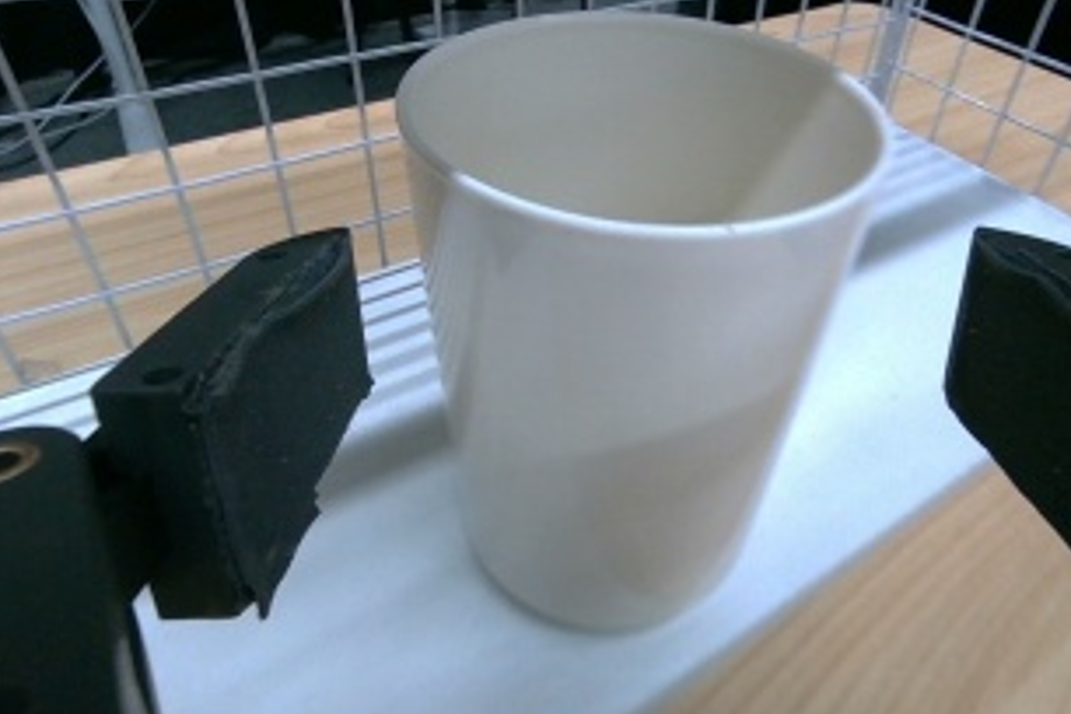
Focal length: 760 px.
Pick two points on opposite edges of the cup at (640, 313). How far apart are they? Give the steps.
Actual size ≈ 6.2 cm
Edge pixels: (438, 346), (839, 281)
Size in pixels = √((839 − 438)² + (346 − 281)²) = 406 px
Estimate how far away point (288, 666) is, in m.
0.146
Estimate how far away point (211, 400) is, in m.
0.069
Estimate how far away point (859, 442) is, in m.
0.199
